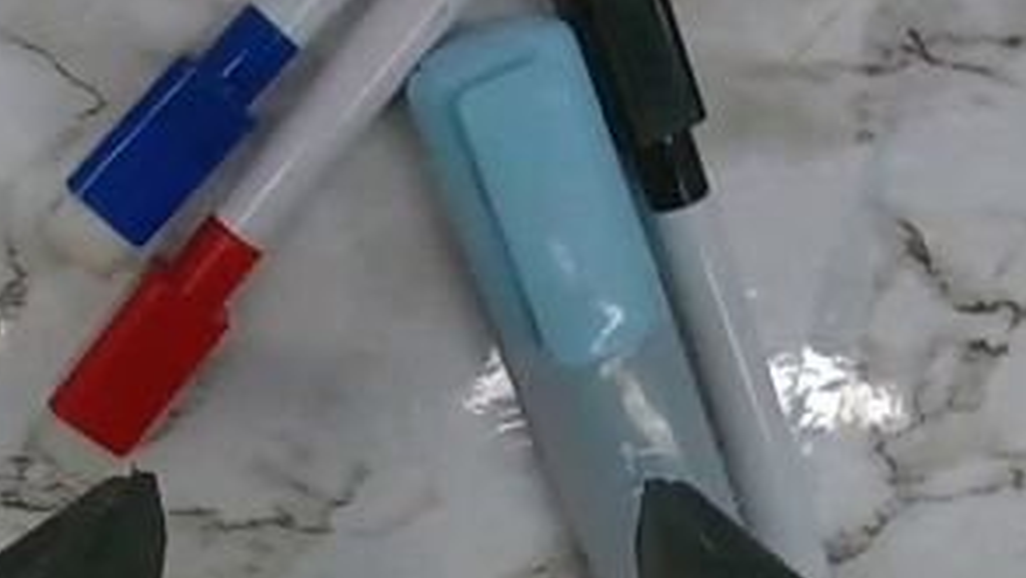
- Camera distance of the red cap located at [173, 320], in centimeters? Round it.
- 18 cm.
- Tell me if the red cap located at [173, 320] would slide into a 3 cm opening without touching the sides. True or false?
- True.
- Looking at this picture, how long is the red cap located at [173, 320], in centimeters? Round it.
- 3 cm.
